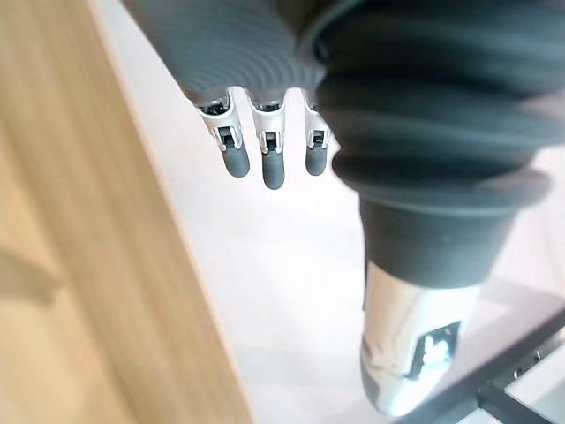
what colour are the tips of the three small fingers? the tips of the three small fingers are dark grey.
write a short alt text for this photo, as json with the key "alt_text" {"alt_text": "close-up of a robotic hand with metal and dark grey fingers over a plain white surface"}
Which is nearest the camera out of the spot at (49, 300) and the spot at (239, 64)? the spot at (239, 64)
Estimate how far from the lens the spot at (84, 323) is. 5.7 inches
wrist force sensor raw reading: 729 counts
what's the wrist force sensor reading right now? 729 counts
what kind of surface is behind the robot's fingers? a plain white surface
